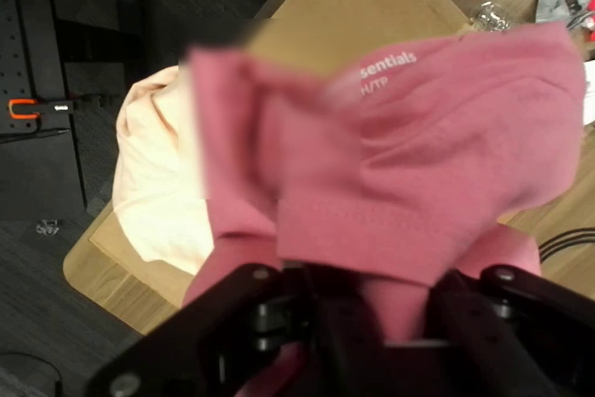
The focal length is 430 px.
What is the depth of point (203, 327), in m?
0.097
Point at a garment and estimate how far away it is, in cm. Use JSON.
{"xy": [159, 203], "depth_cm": 47.1}
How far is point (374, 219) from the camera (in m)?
0.124
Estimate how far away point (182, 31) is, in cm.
138.9
